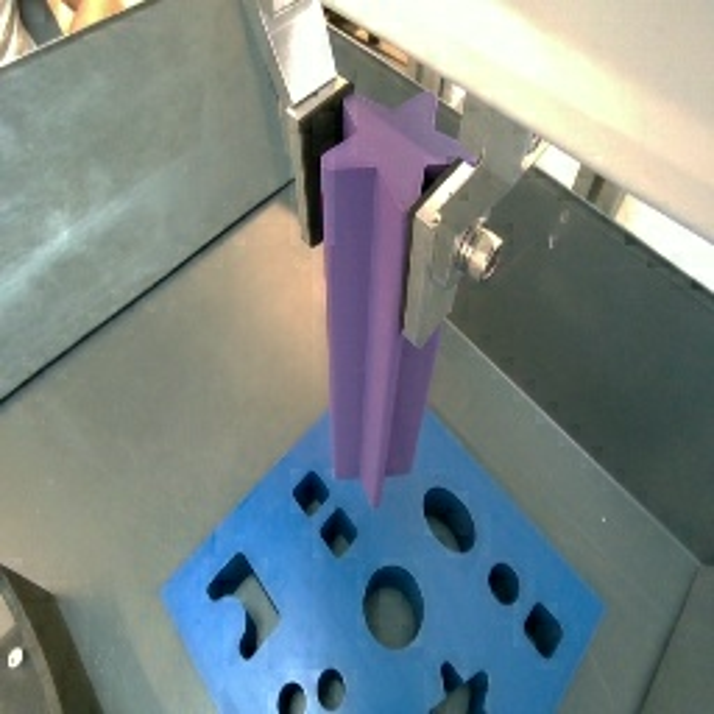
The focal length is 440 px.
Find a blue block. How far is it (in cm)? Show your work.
Location: (492, 609)
Edge pixels: (185, 563), (567, 563)
Apparent size = 567 − 185 = 382 px
Actual size ≈ 27.8 cm
Depth = focal length × actual size / apparent size = 440 × 27.8 / 382 = 32.0 cm
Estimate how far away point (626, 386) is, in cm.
35.4
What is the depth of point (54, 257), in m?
0.443
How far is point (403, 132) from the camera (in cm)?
12.6
